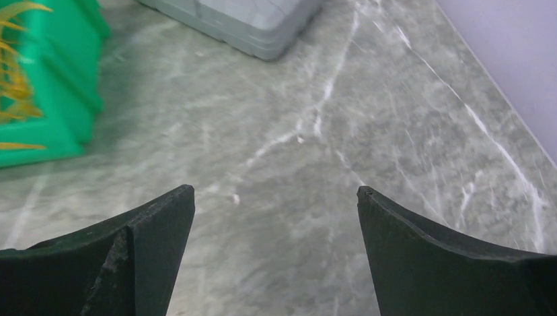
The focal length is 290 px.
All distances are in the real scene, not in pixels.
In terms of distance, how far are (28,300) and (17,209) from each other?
22.2 cm

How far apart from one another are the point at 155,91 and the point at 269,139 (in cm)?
11.6

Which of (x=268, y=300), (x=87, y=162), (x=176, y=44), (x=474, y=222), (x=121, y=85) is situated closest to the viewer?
(x=268, y=300)

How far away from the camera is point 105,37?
29.3 cm

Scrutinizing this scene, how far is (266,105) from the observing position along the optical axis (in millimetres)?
261

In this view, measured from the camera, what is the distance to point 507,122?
0.253 m

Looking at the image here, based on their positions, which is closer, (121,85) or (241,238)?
(241,238)

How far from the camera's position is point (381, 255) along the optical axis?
0.112m

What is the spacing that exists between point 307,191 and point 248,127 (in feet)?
0.249

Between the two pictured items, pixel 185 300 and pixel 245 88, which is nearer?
pixel 185 300

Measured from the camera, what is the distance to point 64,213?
22.1cm

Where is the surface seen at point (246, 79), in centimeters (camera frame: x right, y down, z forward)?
(-3.0, -7.3, 27.3)

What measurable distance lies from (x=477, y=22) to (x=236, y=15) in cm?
26.4

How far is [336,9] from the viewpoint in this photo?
313mm

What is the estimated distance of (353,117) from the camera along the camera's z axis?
255 mm

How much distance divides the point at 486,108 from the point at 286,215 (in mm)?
208

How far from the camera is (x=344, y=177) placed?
232 millimetres

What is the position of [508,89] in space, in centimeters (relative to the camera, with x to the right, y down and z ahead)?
(22.8, -6.7, 28.0)

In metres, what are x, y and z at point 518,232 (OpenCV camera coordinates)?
(0.181, 0.056, 0.213)

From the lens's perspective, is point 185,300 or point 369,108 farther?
point 369,108

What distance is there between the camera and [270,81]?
27.2cm

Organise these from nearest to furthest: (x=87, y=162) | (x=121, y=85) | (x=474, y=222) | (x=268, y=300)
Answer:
(x=268, y=300), (x=474, y=222), (x=87, y=162), (x=121, y=85)

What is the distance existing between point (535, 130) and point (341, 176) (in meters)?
0.196
